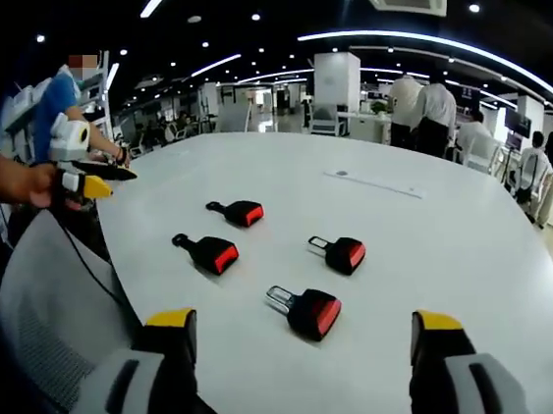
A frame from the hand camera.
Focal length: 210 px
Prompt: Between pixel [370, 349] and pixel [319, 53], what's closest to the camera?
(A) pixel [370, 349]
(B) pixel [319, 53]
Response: A

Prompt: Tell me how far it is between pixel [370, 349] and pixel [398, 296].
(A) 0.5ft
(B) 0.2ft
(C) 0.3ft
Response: C

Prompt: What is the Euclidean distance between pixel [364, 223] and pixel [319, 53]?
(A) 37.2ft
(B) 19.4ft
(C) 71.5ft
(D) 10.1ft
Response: B

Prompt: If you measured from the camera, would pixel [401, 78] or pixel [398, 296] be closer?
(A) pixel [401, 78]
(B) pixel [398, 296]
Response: B

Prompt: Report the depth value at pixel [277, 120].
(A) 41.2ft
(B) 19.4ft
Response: B

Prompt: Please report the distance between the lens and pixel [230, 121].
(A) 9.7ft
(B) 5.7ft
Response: B

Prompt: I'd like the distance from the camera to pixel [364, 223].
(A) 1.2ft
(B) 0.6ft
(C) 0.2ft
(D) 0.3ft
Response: A

